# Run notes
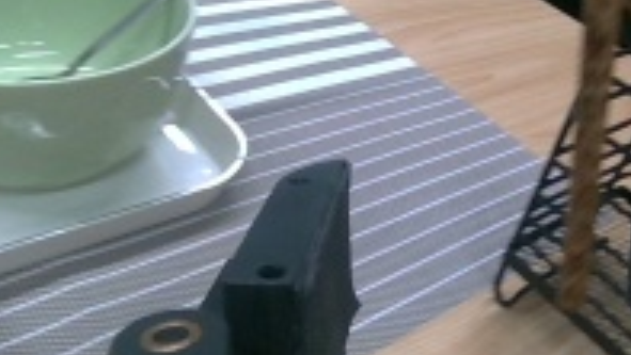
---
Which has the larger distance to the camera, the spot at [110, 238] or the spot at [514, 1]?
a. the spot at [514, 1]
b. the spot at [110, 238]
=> a.
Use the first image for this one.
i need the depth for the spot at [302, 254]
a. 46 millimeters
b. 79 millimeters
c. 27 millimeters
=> b.
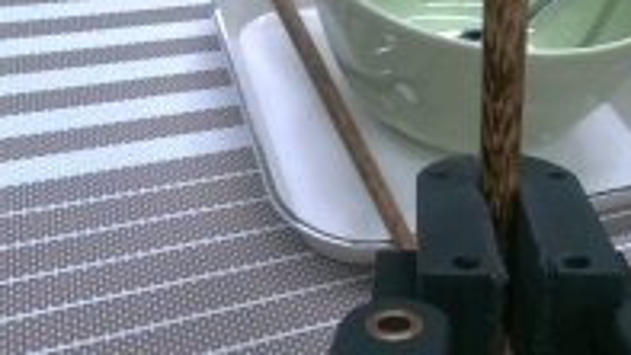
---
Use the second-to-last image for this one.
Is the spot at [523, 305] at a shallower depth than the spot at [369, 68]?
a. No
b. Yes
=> b.
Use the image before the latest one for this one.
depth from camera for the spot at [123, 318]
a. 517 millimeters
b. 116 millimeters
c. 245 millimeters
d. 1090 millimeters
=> c.
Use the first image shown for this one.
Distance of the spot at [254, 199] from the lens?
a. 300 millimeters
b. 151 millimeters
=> a.
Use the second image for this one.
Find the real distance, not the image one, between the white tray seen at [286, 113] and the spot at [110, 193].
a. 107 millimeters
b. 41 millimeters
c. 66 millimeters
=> c.
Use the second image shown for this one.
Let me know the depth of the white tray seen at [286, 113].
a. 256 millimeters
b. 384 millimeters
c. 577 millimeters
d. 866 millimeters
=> a.
